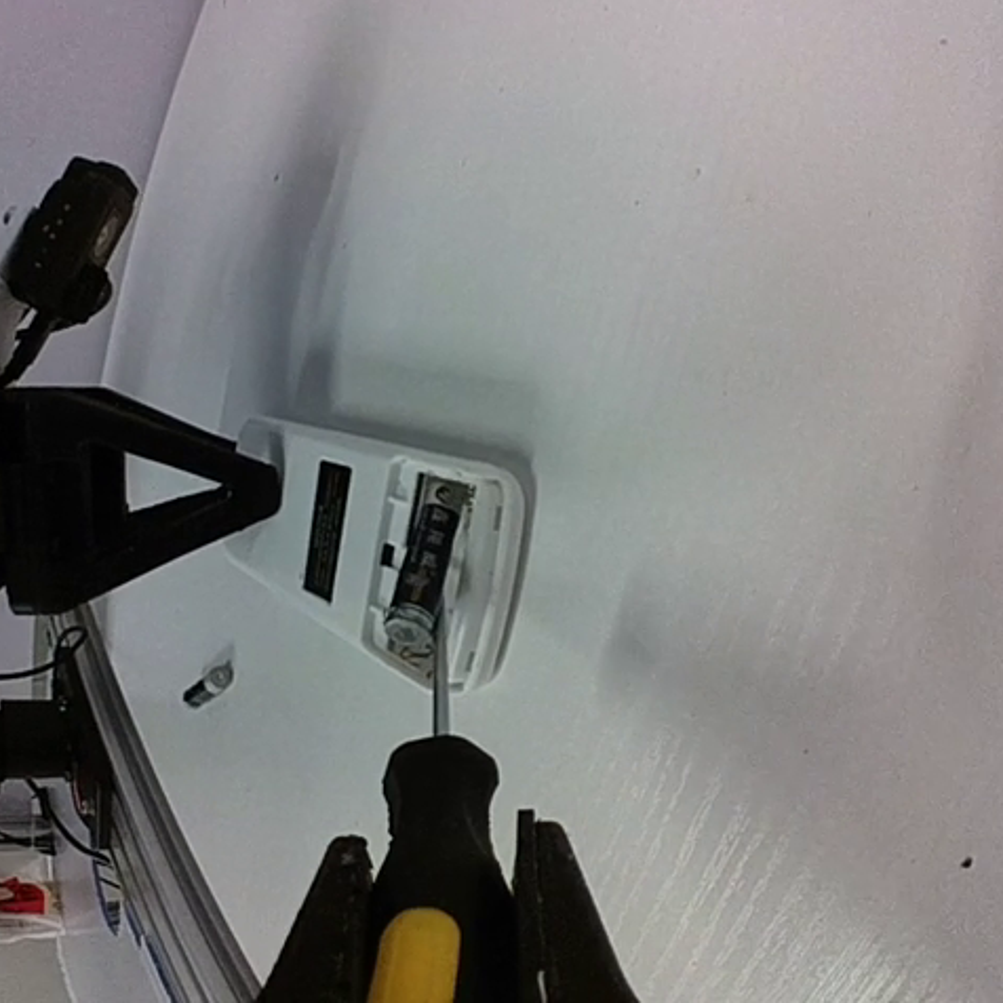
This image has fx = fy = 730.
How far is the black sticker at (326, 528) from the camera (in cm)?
19.9
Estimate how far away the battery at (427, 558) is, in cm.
17.2
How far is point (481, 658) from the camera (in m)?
0.161
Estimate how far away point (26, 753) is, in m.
0.455
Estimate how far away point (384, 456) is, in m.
0.178
